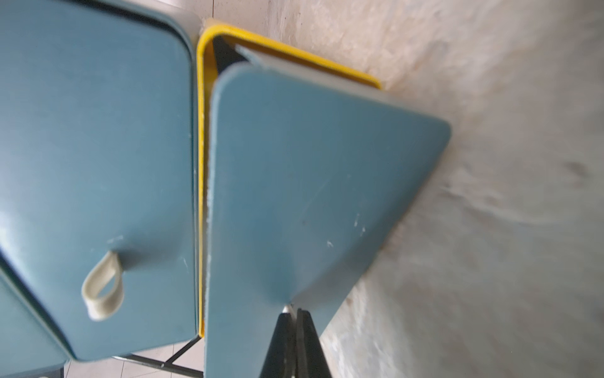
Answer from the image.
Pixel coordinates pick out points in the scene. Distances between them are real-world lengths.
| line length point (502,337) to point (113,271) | 14 cm. |
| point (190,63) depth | 6 cm. |
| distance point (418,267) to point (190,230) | 10 cm. |
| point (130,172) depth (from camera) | 8 cm. |
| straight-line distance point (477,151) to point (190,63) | 9 cm. |
